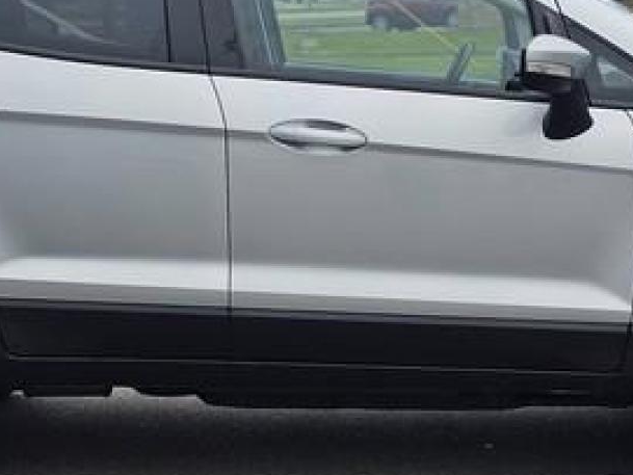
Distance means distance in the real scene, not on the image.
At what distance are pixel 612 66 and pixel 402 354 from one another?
1091mm

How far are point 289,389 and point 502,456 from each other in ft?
3.52

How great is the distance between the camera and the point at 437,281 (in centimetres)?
515

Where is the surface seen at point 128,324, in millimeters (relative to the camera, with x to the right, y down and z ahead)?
(-576, 268, 5204)

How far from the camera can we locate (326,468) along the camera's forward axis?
19.2ft

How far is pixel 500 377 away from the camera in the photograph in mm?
5226

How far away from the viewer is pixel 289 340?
5.20 meters

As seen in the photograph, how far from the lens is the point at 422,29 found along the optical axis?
526 cm

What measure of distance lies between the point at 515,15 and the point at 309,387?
4.32 feet

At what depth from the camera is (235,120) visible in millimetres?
5109

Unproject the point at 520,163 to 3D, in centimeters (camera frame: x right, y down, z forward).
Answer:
(61, -22, 509)

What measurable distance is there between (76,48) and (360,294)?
3.78 ft

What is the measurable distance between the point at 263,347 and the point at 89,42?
1.08 m

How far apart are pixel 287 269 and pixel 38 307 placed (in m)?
0.77

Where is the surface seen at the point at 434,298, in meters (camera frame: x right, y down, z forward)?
(0.36, 0.19, 5.13)

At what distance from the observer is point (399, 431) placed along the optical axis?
6.40 meters

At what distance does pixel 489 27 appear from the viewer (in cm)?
522

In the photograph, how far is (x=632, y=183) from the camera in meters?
5.09

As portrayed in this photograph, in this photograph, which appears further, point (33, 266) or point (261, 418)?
point (261, 418)

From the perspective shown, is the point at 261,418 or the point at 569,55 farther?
the point at 261,418
